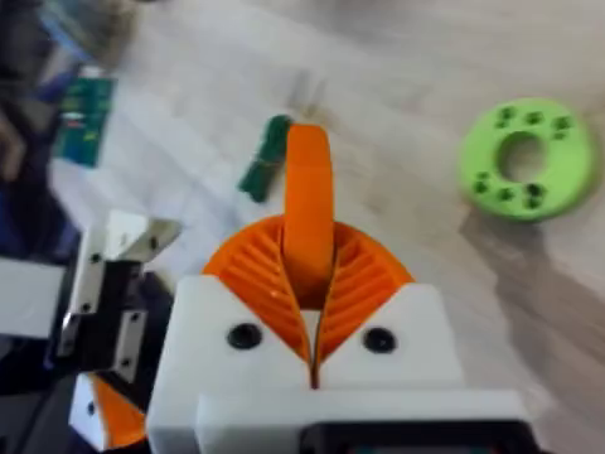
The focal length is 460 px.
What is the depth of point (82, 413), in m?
0.347
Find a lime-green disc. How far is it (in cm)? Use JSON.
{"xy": [531, 117], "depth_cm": 33.4}
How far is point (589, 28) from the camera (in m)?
0.334
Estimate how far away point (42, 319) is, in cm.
36.2
